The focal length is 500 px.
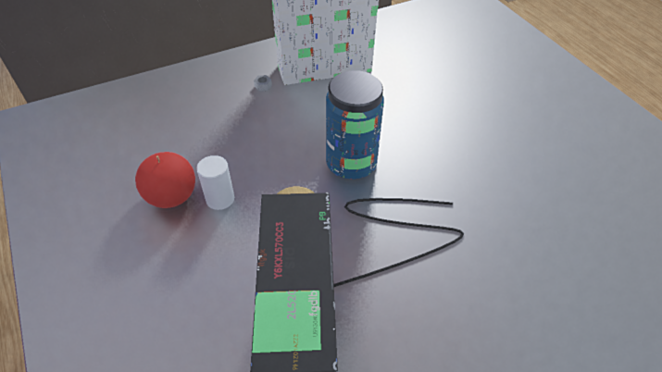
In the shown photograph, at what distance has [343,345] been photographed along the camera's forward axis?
1.871 feet

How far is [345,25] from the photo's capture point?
0.81 m

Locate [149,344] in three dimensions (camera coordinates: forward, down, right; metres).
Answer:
(0.570, 0.177, -0.203)

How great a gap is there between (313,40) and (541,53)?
44.2 centimetres

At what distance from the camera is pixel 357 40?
83.4cm

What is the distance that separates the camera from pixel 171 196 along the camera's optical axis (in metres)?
0.65

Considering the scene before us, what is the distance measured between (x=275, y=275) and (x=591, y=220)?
50.1cm

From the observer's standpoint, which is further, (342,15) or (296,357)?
(342,15)

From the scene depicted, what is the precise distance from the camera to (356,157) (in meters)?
0.69

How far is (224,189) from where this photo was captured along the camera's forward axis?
66.6 cm

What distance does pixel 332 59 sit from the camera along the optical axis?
0.85 meters

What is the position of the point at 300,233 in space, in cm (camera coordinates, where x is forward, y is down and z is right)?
(40.9, 3.9, -2.5)

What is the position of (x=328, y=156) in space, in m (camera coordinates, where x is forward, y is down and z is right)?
(0.720, -0.042, -0.004)

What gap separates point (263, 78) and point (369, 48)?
0.19 metres

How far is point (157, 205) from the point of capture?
666 millimetres

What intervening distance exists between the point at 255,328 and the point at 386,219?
0.35 metres

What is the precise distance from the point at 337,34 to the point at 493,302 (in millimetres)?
477

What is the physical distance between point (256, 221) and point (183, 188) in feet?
0.34

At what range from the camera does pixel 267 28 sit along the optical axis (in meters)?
1.33
